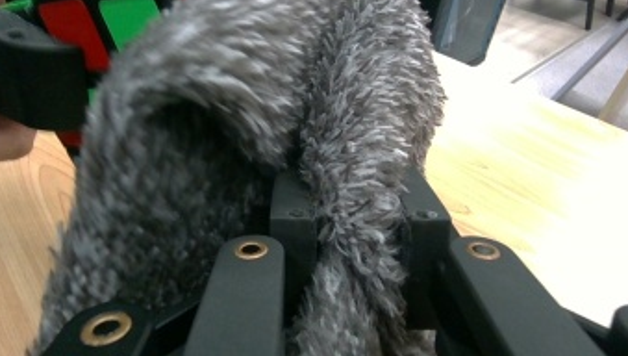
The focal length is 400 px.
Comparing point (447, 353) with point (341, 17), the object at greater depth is point (341, 17).
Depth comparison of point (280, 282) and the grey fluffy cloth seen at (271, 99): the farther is the grey fluffy cloth seen at (271, 99).
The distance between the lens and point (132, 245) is 8.4 centimeters.
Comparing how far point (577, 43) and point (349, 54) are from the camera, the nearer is point (349, 54).
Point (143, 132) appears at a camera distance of 7.7 centimeters.
